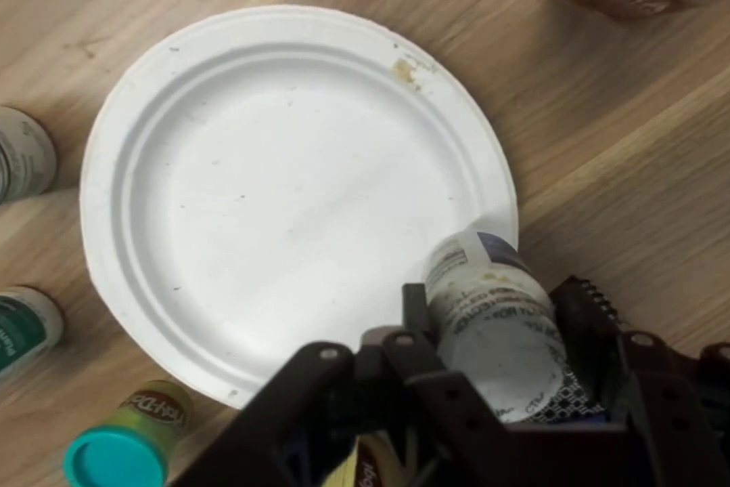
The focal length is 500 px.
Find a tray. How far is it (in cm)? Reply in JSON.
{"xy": [292, 196], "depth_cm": 25.9}
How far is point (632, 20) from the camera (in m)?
0.232
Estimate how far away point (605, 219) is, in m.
0.265
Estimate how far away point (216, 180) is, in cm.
25.6
